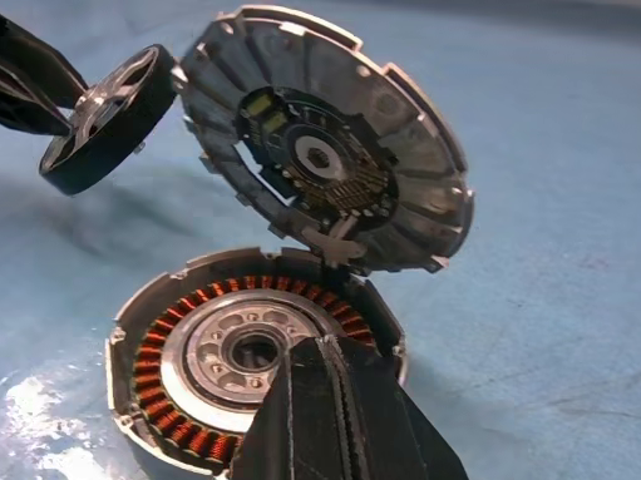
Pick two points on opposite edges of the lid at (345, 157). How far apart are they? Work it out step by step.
Actual size ≈ 8.7 cm
Opposite edges: (196, 40), (458, 246)
Apparent size = √((458 − 196)² + (246 − 40)²) = 333 px
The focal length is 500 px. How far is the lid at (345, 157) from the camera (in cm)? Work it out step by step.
Depth = focal length × actual size ÷ apparent size = 500 × 8.7 ÷ 333 = 13.1 cm
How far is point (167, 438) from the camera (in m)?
0.143
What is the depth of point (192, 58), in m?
0.132
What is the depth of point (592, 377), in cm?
17.8
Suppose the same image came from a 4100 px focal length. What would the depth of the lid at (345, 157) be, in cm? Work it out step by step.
Depth = focal length × actual size ÷ apparent size = 4100 × 8.7 ÷ 333 = 107.1 cm
